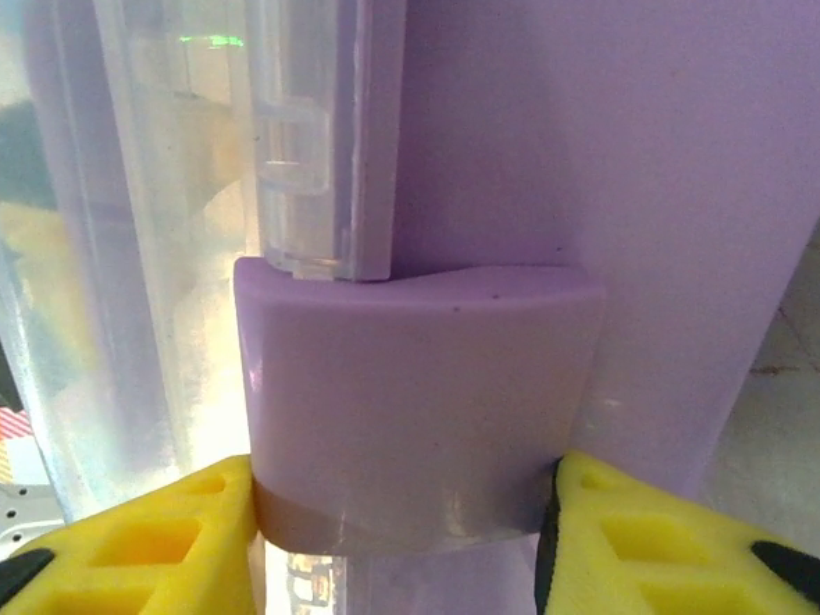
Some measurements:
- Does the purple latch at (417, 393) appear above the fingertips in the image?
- Yes.
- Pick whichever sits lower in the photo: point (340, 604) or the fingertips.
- Point (340, 604).
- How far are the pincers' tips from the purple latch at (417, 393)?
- 0.029 m.
